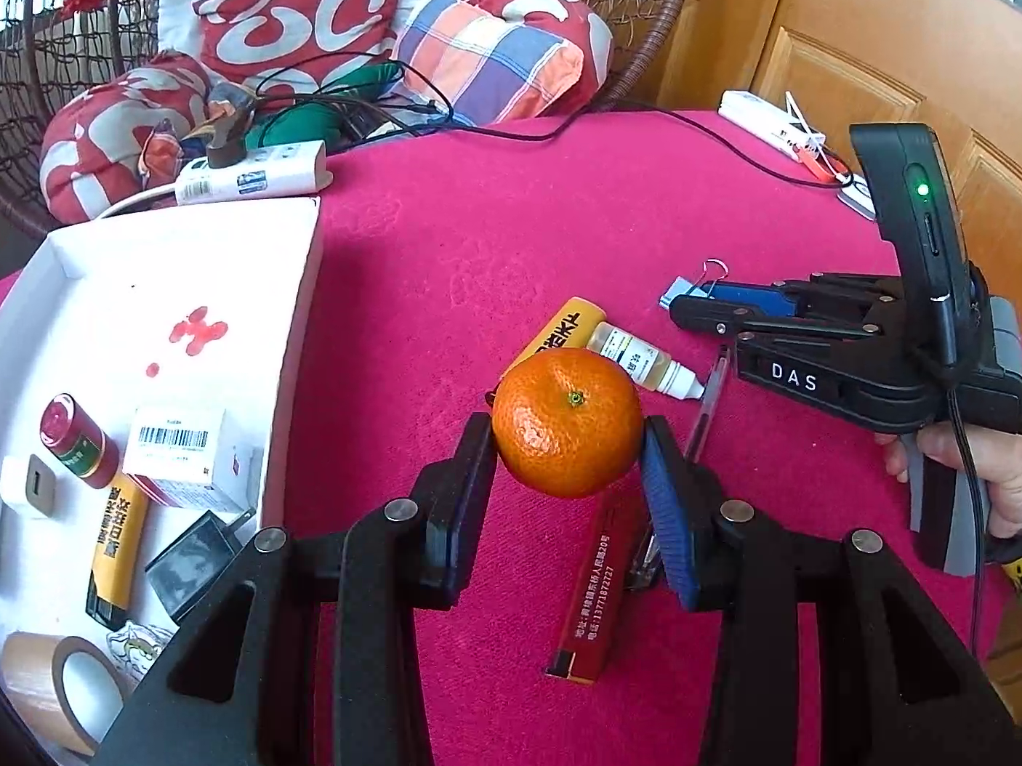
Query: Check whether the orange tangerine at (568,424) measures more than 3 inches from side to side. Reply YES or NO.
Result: NO.
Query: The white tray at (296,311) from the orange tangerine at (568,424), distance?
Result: 5.5 inches.
